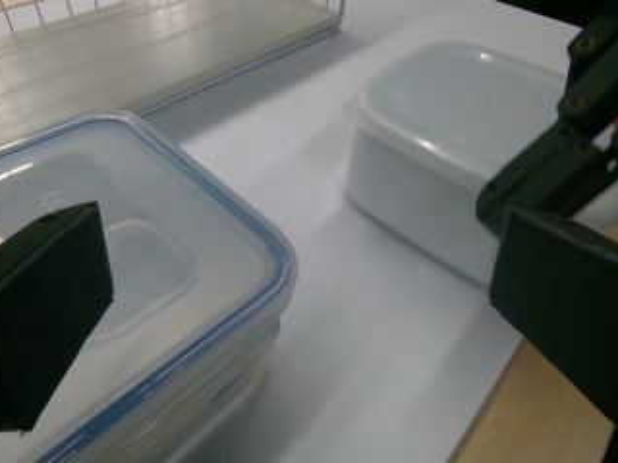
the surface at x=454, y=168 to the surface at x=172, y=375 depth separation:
8 cm.
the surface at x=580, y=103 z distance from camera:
14 cm.
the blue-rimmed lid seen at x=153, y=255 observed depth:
13 cm.
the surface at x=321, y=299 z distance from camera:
20 cm.
